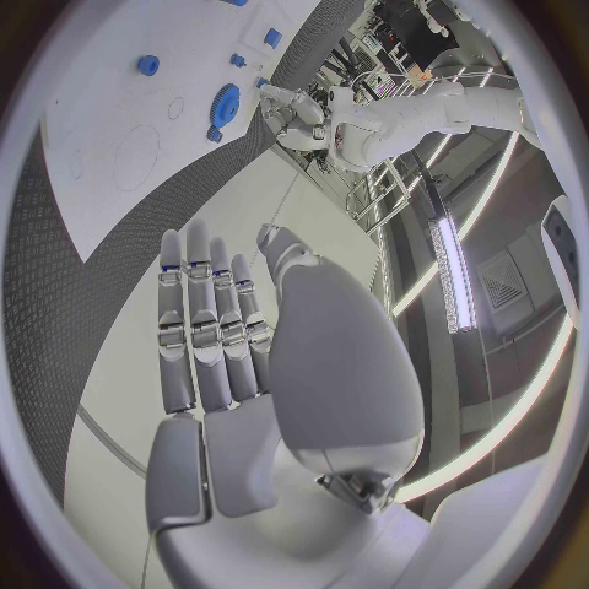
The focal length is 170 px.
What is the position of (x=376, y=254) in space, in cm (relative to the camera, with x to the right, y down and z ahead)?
(75.2, -27.0, 128.5)

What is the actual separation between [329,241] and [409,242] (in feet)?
5.998

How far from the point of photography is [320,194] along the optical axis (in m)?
1.101

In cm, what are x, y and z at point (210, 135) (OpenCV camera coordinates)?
(-12.4, -20.4, 20.1)

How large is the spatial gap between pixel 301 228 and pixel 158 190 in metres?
0.979

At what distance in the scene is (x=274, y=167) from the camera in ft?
3.107

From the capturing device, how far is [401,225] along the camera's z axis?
224.5cm

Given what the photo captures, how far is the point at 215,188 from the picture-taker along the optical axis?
375mm

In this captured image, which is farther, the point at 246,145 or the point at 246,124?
the point at 246,145

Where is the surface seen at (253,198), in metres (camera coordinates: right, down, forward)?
(-0.209, -0.462, 0.921)

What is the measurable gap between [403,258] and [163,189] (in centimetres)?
276.7

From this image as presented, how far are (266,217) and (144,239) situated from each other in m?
0.839

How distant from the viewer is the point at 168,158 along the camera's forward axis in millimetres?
156

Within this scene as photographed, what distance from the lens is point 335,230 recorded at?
3.775 ft

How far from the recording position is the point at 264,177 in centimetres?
93.2

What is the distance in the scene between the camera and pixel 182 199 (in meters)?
0.251

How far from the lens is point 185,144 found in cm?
16.9

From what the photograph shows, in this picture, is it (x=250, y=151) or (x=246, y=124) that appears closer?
(x=246, y=124)

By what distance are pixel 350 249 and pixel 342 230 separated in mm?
135

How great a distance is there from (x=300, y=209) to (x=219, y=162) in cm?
83.2
